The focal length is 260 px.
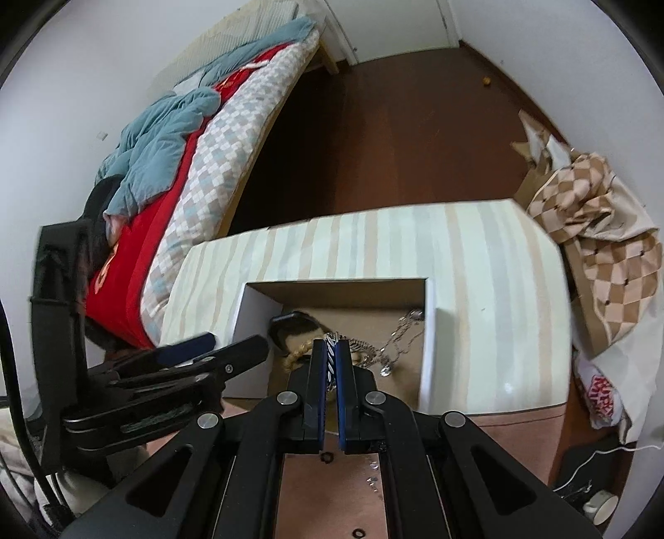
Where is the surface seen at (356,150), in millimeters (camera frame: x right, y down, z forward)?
(118, -580, 1019)

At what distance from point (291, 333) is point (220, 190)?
41.5 centimetres

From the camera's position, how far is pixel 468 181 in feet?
2.455

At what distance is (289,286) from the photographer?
0.234 metres

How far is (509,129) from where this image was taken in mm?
743

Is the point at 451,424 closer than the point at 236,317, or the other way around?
the point at 451,424

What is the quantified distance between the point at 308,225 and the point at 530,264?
0.273 m

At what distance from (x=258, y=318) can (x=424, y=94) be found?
4.634 ft

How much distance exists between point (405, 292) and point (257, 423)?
0.166 metres

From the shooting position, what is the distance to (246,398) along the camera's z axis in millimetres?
237

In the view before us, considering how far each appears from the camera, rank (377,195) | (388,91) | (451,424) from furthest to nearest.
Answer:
(388,91)
(377,195)
(451,424)

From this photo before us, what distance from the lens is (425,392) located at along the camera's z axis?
0.145 m

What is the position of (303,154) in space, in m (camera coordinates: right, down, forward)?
(-0.134, -0.639, 1.163)

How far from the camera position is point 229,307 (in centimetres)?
34.0

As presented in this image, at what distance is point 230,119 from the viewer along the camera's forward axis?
0.622m

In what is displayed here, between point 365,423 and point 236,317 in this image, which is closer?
point 365,423

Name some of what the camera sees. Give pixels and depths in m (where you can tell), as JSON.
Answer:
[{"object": "checked cloth bag", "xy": [598, 232]}, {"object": "thick silver chain bracelet", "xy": [331, 363]}, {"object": "bed", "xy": [233, 166], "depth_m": 0.549}]

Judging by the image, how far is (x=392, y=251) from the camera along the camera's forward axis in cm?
27.1
